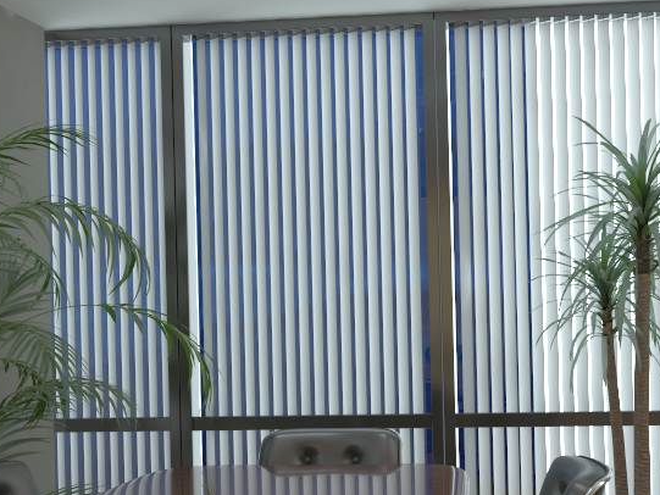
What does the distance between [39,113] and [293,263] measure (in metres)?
1.66

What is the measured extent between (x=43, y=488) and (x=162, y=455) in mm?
684

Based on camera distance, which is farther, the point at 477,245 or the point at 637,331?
the point at 477,245

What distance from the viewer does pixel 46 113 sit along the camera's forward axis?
6.64 meters

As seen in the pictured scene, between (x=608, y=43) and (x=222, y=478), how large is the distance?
130 inches

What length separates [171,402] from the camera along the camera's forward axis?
6.27 metres

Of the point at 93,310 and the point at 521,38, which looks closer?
the point at 521,38

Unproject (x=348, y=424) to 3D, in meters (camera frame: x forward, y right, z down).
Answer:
(6.09, 0.11, 1.01)

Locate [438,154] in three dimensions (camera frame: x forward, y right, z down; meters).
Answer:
(6.02, 0.61, -0.52)

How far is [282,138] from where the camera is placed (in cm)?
633

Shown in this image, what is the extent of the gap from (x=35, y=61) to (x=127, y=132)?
0.63 meters

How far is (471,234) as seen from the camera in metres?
6.13

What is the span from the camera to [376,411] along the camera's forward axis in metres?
6.15

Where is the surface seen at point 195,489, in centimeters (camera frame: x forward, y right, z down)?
(407, -50, 91)

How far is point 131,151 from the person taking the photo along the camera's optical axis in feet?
21.3

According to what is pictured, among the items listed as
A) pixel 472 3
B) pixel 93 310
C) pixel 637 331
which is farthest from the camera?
pixel 93 310

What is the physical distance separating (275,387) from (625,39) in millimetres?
2822

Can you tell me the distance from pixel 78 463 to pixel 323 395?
61.3 inches

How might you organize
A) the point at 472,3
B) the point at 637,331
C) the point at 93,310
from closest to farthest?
the point at 637,331, the point at 472,3, the point at 93,310

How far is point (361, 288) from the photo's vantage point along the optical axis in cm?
618

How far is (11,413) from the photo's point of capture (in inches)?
192

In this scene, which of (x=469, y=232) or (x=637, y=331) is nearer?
(x=637, y=331)

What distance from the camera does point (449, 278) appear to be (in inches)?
236
